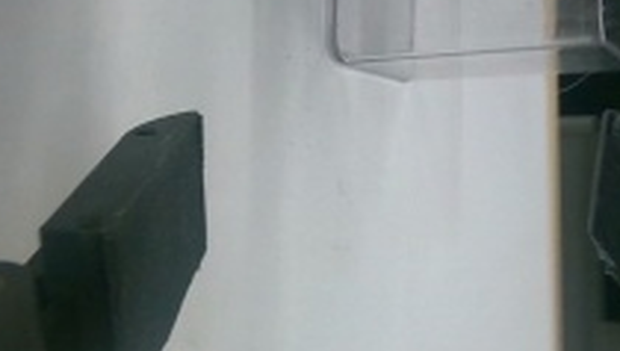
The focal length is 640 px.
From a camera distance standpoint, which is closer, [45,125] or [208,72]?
[45,125]

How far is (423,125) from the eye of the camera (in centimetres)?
26.1

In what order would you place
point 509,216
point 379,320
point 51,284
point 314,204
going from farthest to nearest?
point 509,216 → point 379,320 → point 314,204 → point 51,284

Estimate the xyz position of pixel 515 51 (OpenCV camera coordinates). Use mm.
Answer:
(57, -34, 172)

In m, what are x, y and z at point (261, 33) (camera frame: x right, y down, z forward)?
(-0.014, -0.041, 0.181)

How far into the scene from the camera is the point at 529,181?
14.47 inches

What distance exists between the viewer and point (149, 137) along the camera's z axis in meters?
0.082

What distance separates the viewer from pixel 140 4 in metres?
0.147

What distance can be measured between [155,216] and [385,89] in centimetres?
17.4

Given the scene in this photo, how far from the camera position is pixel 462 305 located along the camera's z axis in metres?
0.291

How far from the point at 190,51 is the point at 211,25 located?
1.1cm

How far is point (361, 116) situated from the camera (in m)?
0.224

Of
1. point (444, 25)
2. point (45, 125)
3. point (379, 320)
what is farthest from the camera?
point (379, 320)

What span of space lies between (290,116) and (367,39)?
35mm

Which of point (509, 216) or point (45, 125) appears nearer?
point (45, 125)

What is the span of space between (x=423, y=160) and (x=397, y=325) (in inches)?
2.58

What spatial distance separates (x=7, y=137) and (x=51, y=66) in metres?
0.017

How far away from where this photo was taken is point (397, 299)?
0.244 metres

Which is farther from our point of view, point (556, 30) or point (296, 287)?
point (296, 287)

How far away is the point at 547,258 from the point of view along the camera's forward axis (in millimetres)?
392

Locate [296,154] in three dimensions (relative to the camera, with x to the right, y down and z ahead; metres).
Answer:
(-0.004, -0.007, 0.195)

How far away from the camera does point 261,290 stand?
0.184m

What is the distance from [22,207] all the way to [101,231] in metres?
0.077
